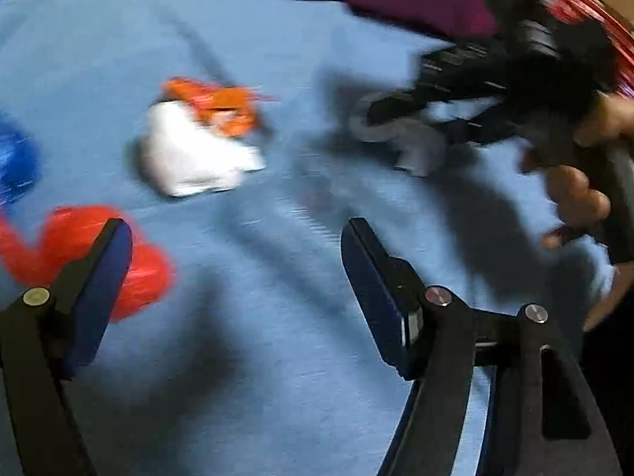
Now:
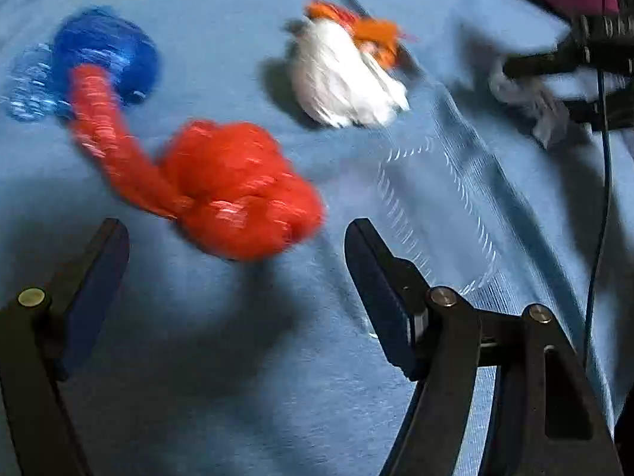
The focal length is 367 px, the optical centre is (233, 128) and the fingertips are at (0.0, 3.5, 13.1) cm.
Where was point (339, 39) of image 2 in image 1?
[182, 117]
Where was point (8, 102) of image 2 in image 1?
out of view
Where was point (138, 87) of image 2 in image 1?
[20, 180]
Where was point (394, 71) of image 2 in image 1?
[250, 134]
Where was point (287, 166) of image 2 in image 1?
[137, 238]
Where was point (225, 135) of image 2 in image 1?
[82, 218]
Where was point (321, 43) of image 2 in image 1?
[165, 124]
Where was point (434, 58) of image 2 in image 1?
[296, 112]
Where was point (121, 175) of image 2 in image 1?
[7, 261]
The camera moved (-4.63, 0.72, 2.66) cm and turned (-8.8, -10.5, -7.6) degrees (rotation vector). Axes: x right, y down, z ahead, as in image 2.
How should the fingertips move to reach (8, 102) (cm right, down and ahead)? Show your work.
Match in image 1: out of view, so can't triangulate
Depth ≈ 22.6 cm
Right of the camera ≈ -16.1 cm
Down from the camera ≈ -1.9 cm
From the fingertips = (right, down, depth) - fingertips = (-16.1, -1.9, 22.6) - (0.0, 3.5, 13.1) = (-16.1, -5.4, 9.5) cm
Between the fingers? no
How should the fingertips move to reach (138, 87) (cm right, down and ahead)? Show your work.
Match in image 1: (20, 180)
Lens distortion: too large to triangulate
Depth ≈ 22.0 cm
Right of the camera ≈ -5.9 cm
Down from the camera ≈ -2.5 cm
From the fingertips = (right, down, depth) - fingertips = (-5.9, -2.5, 22.0) - (0.0, 3.5, 13.1) = (-5.9, -6.0, 8.9) cm
Between the fingers? no
